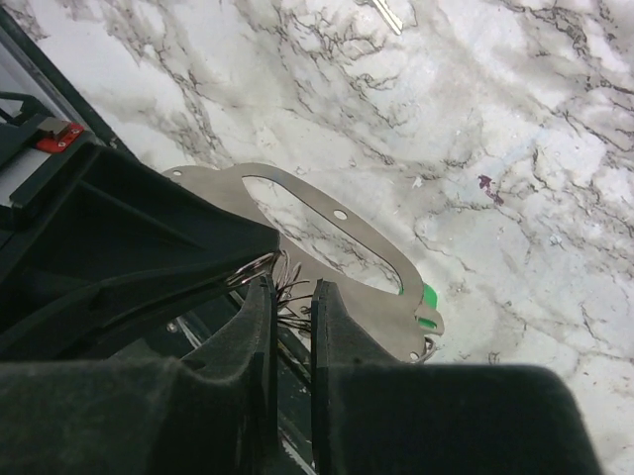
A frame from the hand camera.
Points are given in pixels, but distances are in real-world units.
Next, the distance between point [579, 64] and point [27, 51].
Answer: Looks like 51.0 cm.
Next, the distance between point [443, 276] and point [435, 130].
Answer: Looks like 10.9 cm.
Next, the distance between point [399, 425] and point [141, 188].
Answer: Looks like 14.7 cm.
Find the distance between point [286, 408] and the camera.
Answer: 38.3 cm.
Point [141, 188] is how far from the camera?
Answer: 15.1 cm or so.
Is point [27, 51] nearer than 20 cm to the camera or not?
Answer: no
